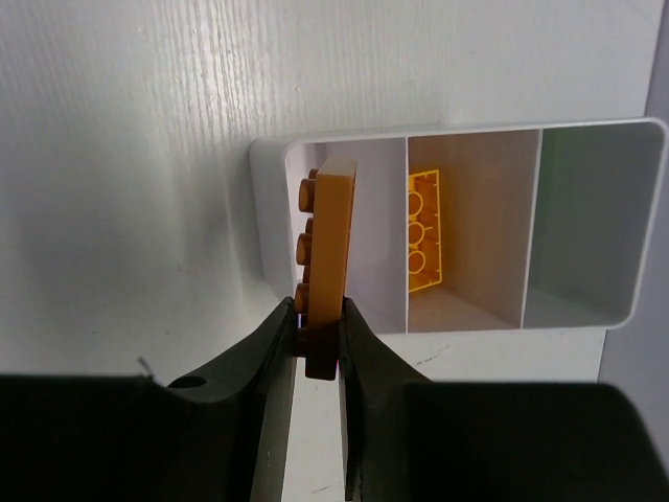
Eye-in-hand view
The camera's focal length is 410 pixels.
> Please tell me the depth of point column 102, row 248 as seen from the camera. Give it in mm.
Somewhere near 217 mm.
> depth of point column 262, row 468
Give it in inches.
Close to 2.9 in.
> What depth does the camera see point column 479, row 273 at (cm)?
About 21.2 cm.
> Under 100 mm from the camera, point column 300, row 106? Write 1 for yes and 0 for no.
0
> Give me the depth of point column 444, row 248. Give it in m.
It's about 0.231 m away.
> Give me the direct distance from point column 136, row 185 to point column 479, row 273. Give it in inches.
They're about 7.3 in apart.
